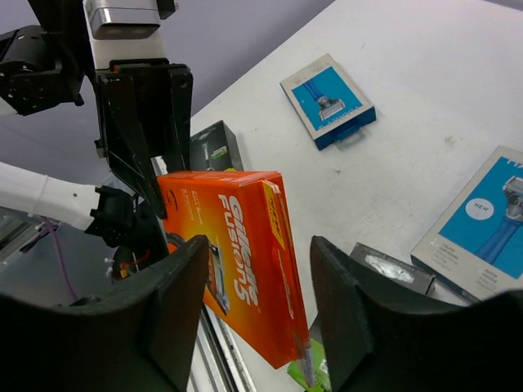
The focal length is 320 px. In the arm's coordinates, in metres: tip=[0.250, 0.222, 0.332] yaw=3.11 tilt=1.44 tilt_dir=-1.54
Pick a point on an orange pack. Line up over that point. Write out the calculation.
Orange pack: at (234, 207)
Spot straight below the gripper: (253, 235)
Gap right in the picture ≈ -0.009 m
Gap up in the picture ≈ 0.016 m
Picture right, in the arm's axes = (cos(yaw), sin(yaw)) = (cos(3.11), sin(3.11)) = (-1.000, 0.032)
Picture up, in the arm's axes = (-sin(yaw), cos(yaw)) = (-0.032, -1.000)
Move = gap right · picture right + gap up · picture up = -0.009 · (-1.000, 0.032) + 0.016 · (-0.032, -1.000) = (0.008, -0.016) m
Goal = tip + move = (0.250, 0.222) + (0.008, -0.016) = (0.258, 0.206) m
Distance to move = √(0.008² + (-0.016)²) = 0.018 m
Lined up before moving (within 0.02 m)? 0.018 < 0.02, so yes
